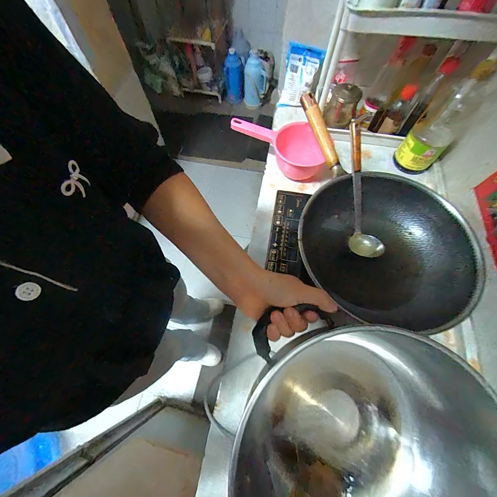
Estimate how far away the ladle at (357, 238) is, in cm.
49.9
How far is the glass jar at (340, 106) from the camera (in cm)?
67.7
